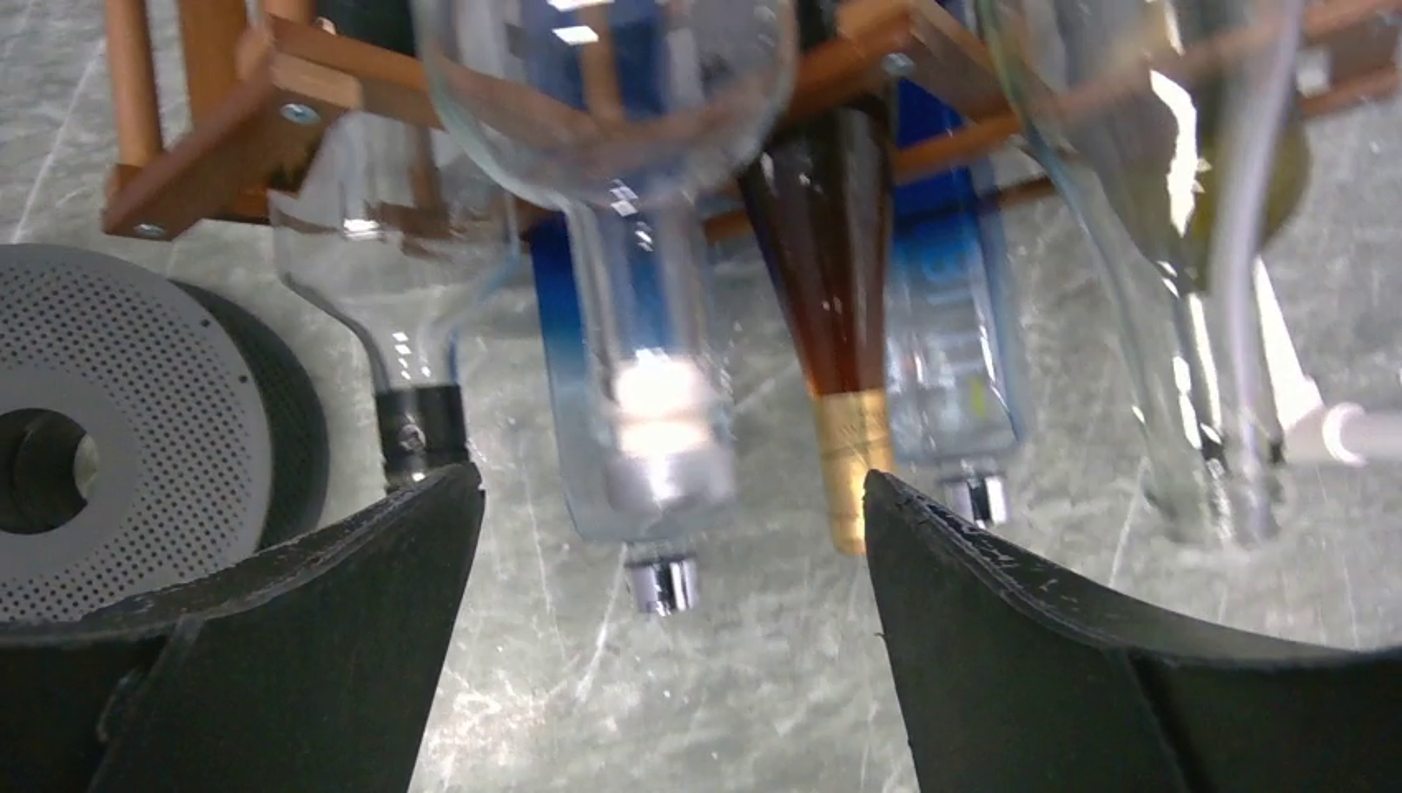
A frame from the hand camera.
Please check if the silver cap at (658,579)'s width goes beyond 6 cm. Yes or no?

No

